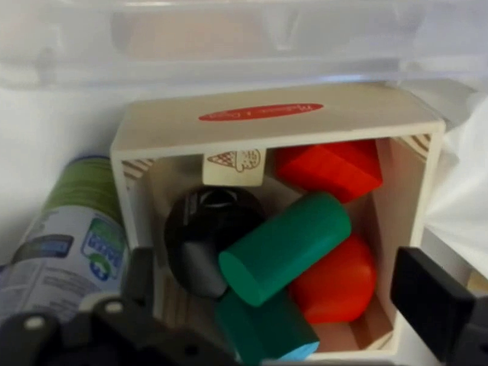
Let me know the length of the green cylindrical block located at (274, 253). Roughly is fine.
0.06 m
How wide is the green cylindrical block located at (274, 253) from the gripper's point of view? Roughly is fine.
0.03 m
